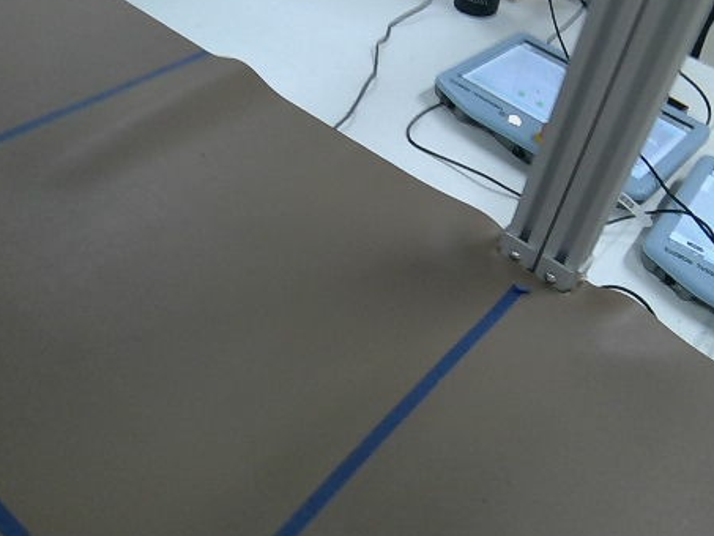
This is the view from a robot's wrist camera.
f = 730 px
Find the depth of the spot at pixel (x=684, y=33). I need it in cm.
around 40.2 cm
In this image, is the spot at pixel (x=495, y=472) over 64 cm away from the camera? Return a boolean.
false
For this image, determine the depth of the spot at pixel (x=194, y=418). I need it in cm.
around 44.5 cm
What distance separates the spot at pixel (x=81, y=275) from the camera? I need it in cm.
around 51.3 cm
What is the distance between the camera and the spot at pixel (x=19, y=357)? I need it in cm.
around 46.2 cm
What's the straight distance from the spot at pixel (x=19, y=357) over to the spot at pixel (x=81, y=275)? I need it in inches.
around 2.9 in
